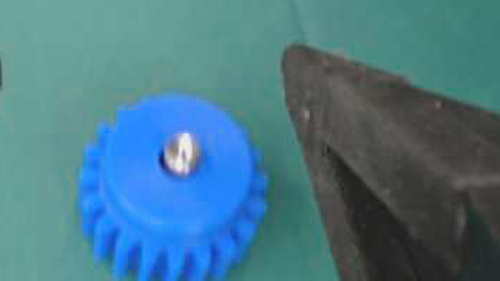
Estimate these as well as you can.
> The pin width (millimetres)? Format: JSON
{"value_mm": 12}
